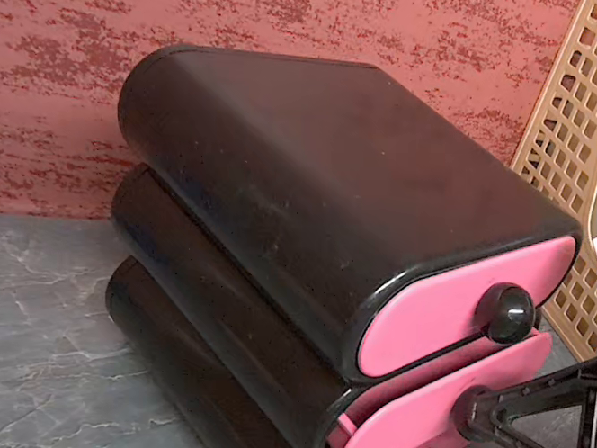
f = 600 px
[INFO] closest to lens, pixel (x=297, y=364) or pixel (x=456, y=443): pixel (x=297, y=364)
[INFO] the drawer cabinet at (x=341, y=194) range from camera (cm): 28.3
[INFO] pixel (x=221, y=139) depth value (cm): 32.0
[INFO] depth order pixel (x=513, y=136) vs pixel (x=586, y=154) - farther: pixel (x=513, y=136)
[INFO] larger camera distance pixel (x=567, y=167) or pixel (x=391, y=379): pixel (x=567, y=167)
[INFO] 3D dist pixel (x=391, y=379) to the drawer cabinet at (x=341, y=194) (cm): 8.3
